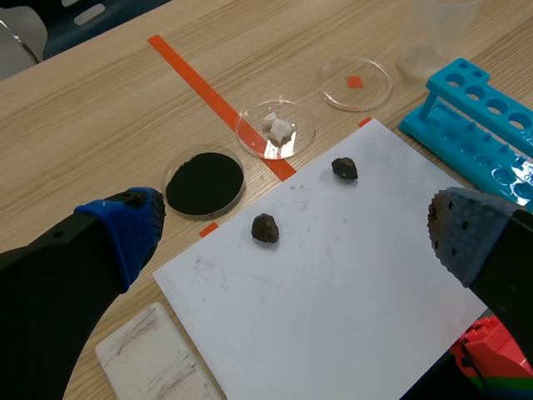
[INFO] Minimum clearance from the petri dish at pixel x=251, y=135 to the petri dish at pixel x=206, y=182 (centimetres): 1.7 centimetres
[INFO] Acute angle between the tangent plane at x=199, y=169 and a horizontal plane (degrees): 3 degrees
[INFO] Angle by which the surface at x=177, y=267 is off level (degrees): 0 degrees
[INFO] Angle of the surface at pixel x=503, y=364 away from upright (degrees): 11 degrees
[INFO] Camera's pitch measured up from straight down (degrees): 30 degrees
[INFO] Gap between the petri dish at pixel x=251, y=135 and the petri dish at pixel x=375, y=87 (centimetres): 3.2 centimetres
